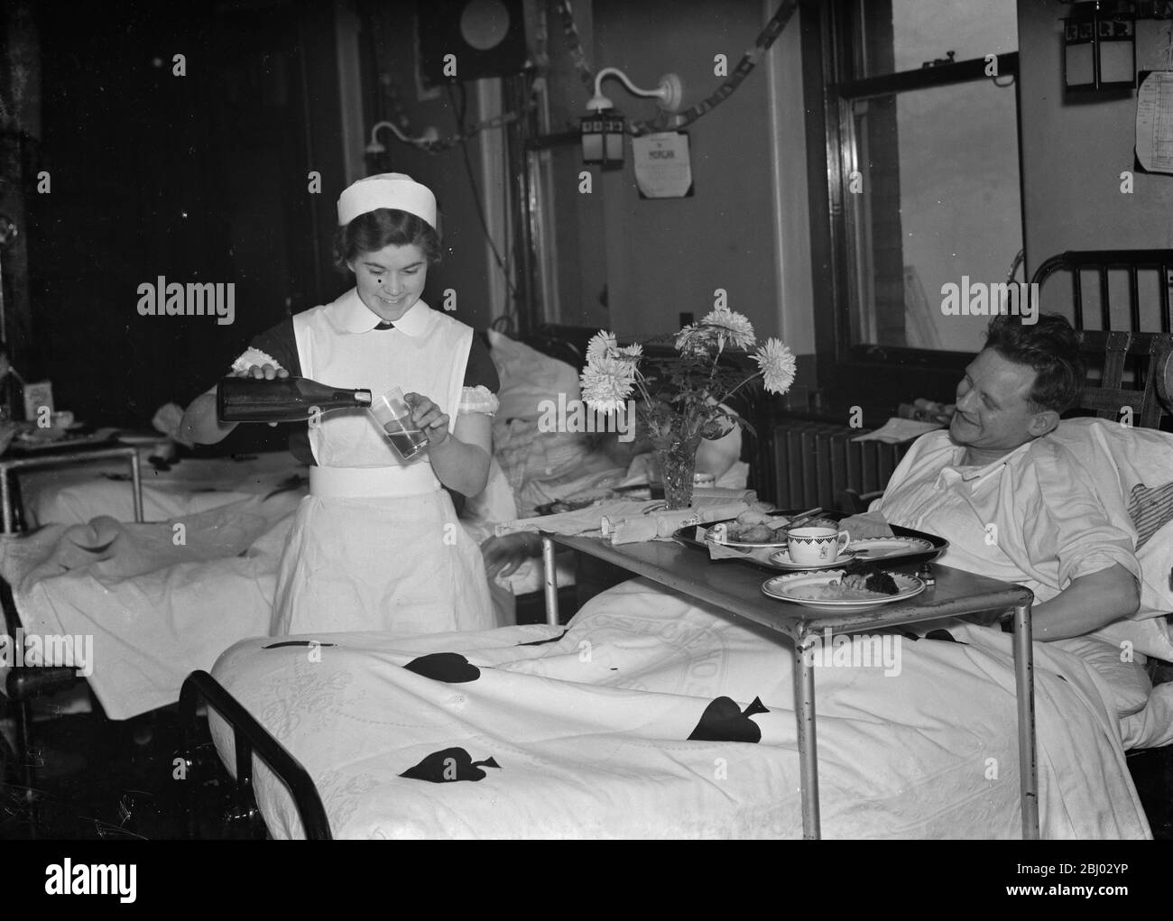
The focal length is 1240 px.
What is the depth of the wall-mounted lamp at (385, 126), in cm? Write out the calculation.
Endpoints: (368, 138), (438, 133)
Physical span ~ 36.8 cm
Span in the image = sqrt((438 - 368)**2 + (138 - 133)**2) = 70 px
Distance = focal length * physical span / span in the image = 1240 * 36.8 / 70 = 651.9 cm
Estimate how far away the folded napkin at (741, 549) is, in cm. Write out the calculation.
Endpoints: (697, 531), (786, 546)
Physical span ~ 16.5 cm
Span in the image = sqrt((786 - 697)**2 + (546 - 531)**2) = 90 px
Distance = focal length * physical span / span in the image = 1240 * 16.5 / 90 = 227.3 cm
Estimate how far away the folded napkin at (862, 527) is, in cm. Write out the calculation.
Endpoints: (838, 528), (889, 524)
Physical span ~ 9.6 cm
Span in the image = sqrt((889 - 838)**2 + (528 - 524)**2) = 51 px
Distance = focal length * physical span / span in the image = 1240 * 9.6 / 51 = 233.4 cm
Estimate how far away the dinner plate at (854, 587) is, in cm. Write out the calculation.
Endpoints: (761, 589), (925, 589)
Physical span ~ 26.4 cm
Span in the image = 925 - 761 = 164 px
Distance = focal length * physical span / span in the image = 1240 * 26.4 / 164 = 199.6 cm
